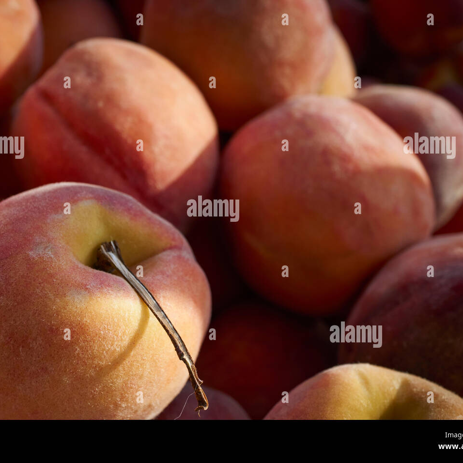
**I'm wondering how far the dried peach stem at pixel 118,264 is from the peach at pixel 65,309.**
2.0 cm.

**From where this photo was taken, how far away is the dried peach stem?**
23.1 cm.

